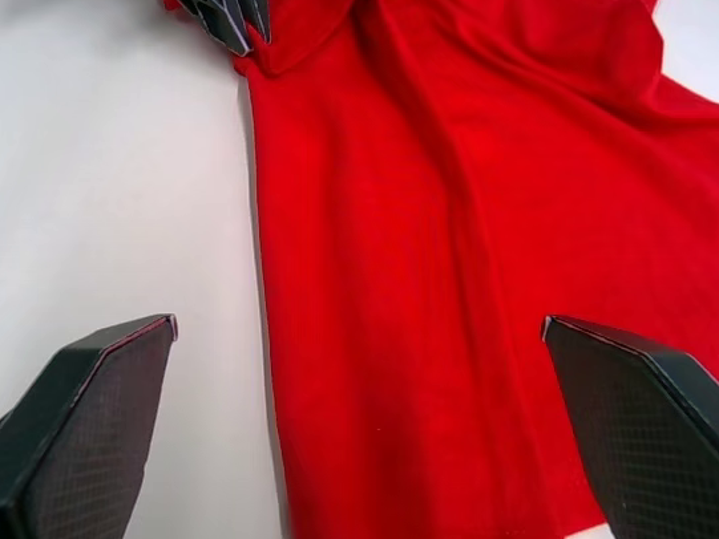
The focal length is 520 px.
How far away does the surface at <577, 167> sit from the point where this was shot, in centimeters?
~23.9 centimeters
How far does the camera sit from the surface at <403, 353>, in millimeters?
~158 millimeters
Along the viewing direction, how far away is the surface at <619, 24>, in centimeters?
~27.3 centimeters
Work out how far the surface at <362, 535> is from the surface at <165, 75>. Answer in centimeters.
~18.7 centimeters
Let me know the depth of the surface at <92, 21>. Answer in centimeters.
~22.1 centimeters
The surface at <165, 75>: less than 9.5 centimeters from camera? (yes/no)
no
